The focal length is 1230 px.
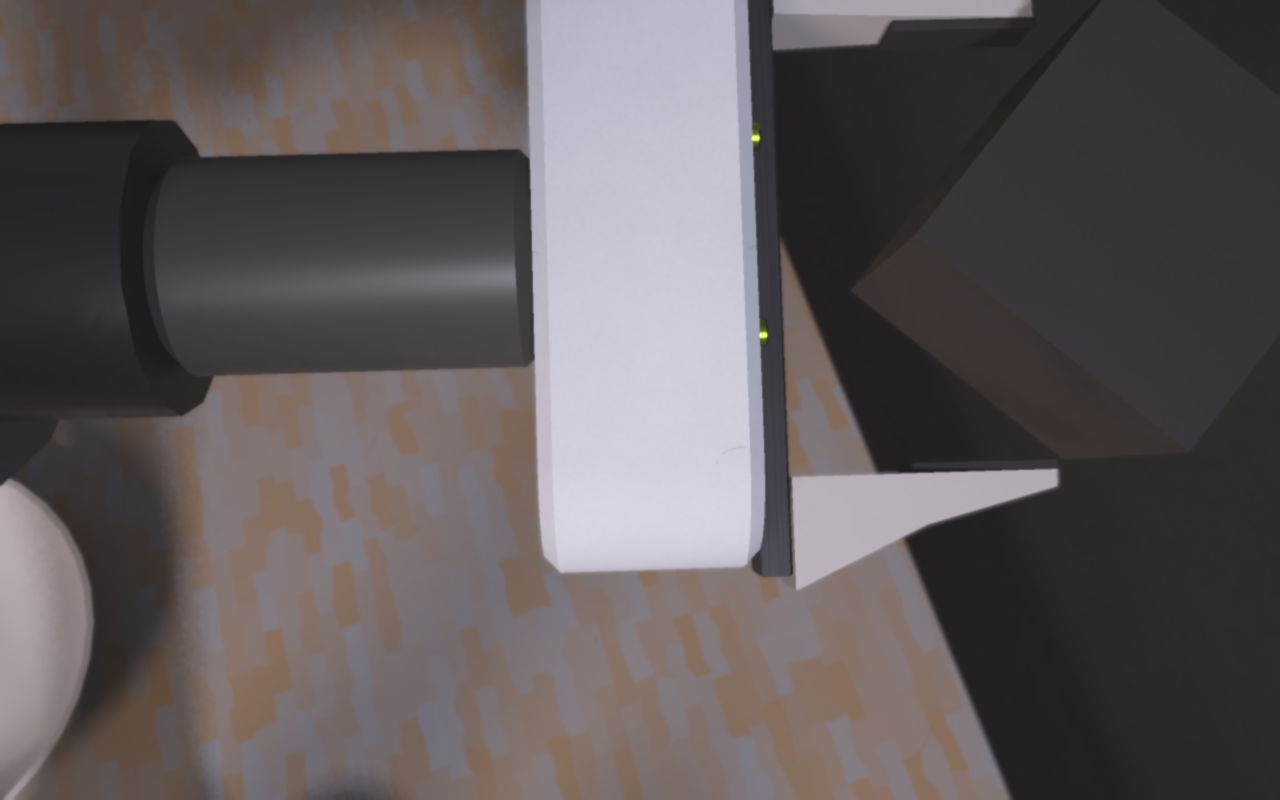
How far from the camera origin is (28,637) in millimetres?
562

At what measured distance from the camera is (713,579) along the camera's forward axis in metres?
0.581

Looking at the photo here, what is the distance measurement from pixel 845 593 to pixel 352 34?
0.430 meters

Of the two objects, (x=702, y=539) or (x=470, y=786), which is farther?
(x=470, y=786)

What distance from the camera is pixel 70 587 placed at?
1.804 ft

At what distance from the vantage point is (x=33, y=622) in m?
0.563

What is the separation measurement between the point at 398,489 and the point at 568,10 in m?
0.421

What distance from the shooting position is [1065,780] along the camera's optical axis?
69.3 cm

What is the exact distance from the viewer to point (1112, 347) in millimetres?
199

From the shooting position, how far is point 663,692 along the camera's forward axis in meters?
0.558

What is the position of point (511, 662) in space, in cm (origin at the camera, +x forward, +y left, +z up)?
(56.3, 5.9, -12.0)

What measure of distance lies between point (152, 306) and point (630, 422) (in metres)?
0.084

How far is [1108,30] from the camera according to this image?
203 millimetres

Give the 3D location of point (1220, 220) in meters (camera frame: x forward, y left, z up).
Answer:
(0.201, -0.095, 0.029)

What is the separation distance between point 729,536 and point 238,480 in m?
0.448

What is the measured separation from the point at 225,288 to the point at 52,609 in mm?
418

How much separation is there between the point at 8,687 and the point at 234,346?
0.424 meters

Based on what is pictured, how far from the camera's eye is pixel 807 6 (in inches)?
8.75

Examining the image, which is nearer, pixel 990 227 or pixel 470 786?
pixel 990 227

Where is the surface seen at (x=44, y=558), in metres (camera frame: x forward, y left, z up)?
(0.561, 0.272, -0.072)
